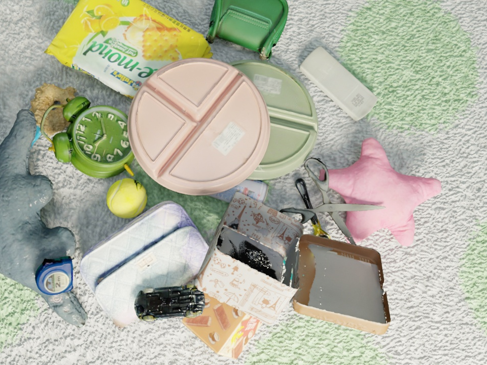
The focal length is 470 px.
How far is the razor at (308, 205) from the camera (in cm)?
80.4
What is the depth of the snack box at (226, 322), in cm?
72.2
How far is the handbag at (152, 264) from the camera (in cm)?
74.0
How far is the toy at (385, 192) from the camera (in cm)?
79.3
